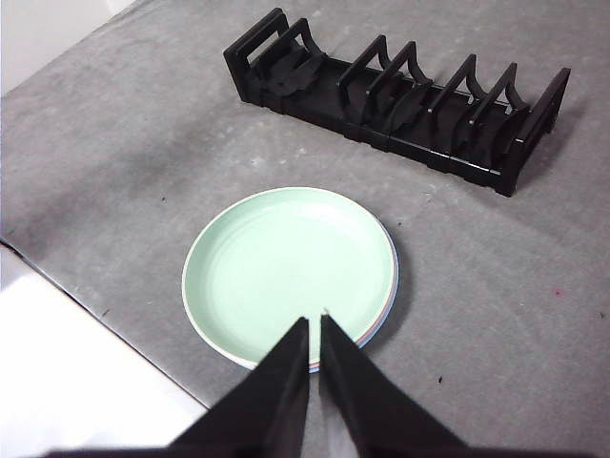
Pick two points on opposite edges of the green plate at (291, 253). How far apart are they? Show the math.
Physical span ~ 21.0 cm
Opposite edges: (182, 279), (396, 279)
Span in the image = 396 - 182 = 214 px
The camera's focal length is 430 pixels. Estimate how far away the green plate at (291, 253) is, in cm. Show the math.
Depth = focal length * physical span / span in the image = 430 * 21.0 / 214 = 42.2 cm
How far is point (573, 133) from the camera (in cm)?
48.7
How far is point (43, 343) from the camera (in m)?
0.459
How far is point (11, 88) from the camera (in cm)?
80.7
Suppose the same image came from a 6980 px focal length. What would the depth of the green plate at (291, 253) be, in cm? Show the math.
Depth = focal length * physical span / span in the image = 6980 * 21.0 / 214 = 685.0 cm
